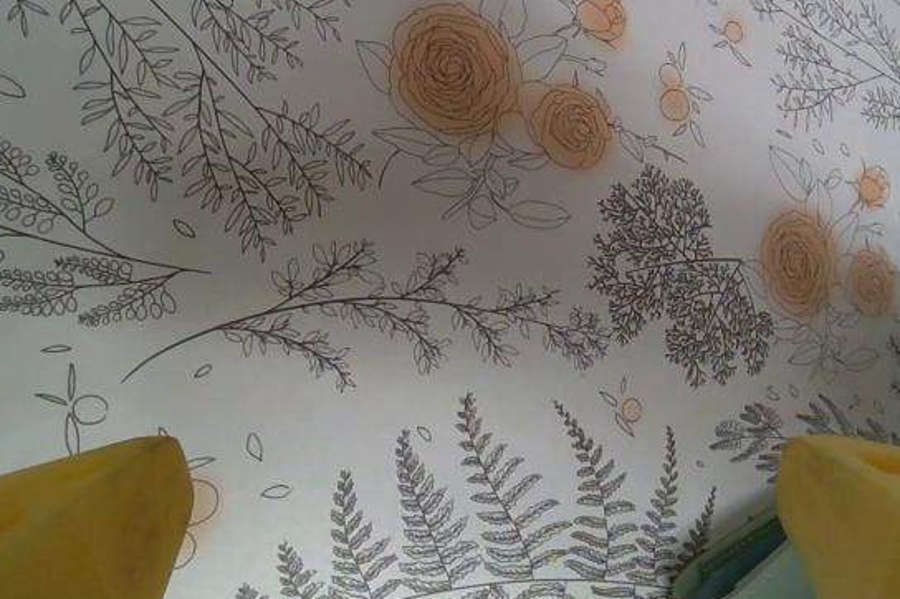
Identify whether the small sage-green folding wallet @ [748, 579] is left or right of the gripper in the image.
a: left b: right
Answer:
b
What's the range from the camera to the small sage-green folding wallet @ [748, 579]?
a: 9 centimetres b: 88 centimetres c: 20 centimetres d: 41 centimetres
Answer:
c
